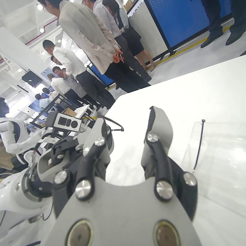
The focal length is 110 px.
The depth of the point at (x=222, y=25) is 1.334 m.
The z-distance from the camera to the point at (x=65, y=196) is 0.063 m.
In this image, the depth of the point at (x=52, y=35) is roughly 3.721 m.
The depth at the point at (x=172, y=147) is 0.245 m.
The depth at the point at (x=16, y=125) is 1.452 m.
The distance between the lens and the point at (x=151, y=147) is 0.081 m.
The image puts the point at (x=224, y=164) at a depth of 0.168 m.
